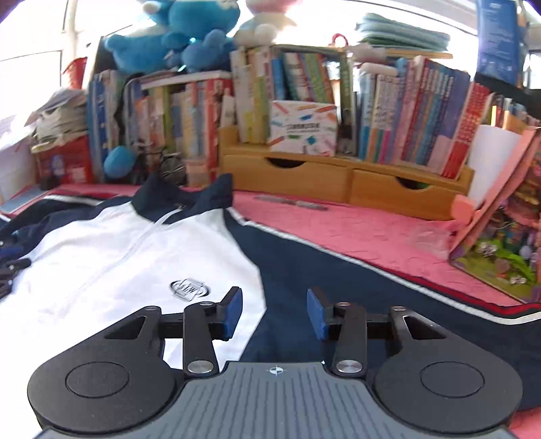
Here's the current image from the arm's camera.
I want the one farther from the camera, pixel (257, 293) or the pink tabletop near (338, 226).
It's the pink tabletop near (338, 226).

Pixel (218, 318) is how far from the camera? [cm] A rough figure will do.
9 cm.

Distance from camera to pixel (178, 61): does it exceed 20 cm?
Yes.

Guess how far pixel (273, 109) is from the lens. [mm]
The depth is 398 mm.

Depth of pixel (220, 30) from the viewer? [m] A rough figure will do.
0.38 m from the camera.

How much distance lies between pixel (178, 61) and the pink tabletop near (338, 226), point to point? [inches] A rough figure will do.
Approximately 18 in.

